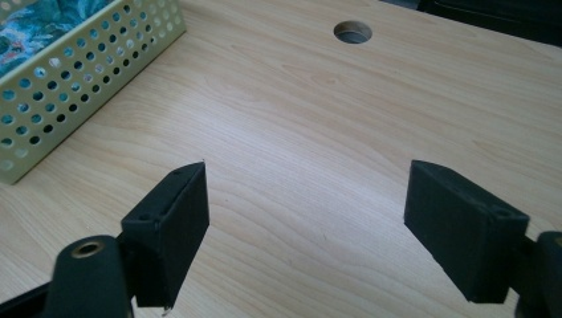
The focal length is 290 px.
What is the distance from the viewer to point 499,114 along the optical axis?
11.77 inches

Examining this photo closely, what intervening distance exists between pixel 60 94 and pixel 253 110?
0.602ft

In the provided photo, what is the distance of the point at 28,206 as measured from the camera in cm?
25.8

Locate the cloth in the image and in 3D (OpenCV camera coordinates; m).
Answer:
(45,25), at (-0.281, -0.160, 0.343)

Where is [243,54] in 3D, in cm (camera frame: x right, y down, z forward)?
(-4.6, -12.9, 35.8)

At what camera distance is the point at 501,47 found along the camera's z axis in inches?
13.90

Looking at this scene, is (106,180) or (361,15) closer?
(106,180)

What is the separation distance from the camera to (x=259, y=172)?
0.270 m

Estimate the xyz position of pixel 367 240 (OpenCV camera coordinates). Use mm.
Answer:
(71, 67, 235)

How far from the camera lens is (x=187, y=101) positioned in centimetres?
32.0

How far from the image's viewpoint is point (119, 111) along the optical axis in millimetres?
314

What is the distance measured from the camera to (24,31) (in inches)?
13.46

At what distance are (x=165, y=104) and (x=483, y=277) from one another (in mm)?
319

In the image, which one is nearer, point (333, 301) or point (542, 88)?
point (333, 301)

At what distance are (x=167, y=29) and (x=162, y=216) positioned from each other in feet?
1.156

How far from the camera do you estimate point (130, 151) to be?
287mm

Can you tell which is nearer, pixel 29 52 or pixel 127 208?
pixel 127 208

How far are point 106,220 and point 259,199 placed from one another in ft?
0.439

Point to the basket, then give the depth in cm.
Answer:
(73, 85), 28.5 cm
